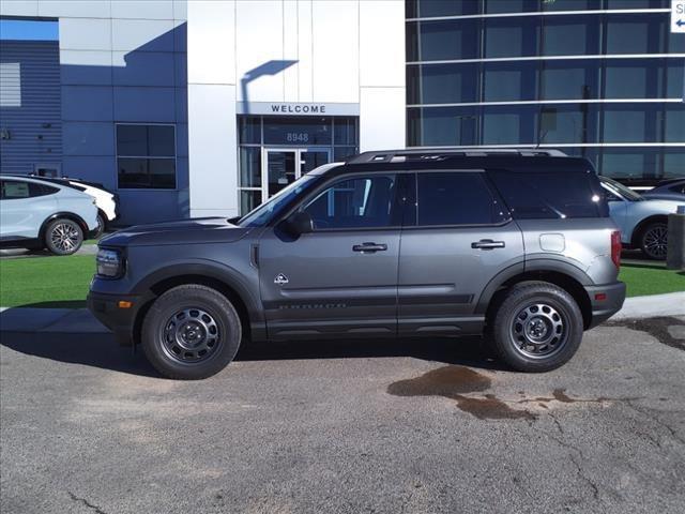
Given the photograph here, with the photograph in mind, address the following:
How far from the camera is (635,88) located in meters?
17.3

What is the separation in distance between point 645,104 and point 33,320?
51.0 ft

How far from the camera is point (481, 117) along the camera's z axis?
58.2ft

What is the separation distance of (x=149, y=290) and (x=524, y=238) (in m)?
3.36

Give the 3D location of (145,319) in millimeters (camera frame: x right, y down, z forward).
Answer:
(-1724, 547, 5770)

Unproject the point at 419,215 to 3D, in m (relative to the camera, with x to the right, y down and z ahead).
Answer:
(0.69, -0.37, 5.95)

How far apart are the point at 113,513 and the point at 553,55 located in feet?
55.5

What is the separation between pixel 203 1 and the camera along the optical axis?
15898 millimetres

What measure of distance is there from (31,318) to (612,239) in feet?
22.4

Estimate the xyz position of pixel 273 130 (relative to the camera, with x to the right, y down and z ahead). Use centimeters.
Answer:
(-177, -325, 1695)

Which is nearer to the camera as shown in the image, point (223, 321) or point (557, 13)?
point (223, 321)

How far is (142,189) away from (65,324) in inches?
595

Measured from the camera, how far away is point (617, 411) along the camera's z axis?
5027 mm

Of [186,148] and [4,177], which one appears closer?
[4,177]

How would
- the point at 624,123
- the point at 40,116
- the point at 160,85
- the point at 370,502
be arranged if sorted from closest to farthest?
the point at 370,502 → the point at 624,123 → the point at 160,85 → the point at 40,116

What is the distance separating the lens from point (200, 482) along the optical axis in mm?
3949

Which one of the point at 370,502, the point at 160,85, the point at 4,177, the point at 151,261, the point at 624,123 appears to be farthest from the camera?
the point at 160,85

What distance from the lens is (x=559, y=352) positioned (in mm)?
5992

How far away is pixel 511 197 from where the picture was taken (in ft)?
19.8

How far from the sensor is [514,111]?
17672mm

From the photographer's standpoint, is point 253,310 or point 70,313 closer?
point 253,310

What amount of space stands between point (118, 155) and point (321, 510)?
20636mm

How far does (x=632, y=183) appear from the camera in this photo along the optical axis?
17.0 metres
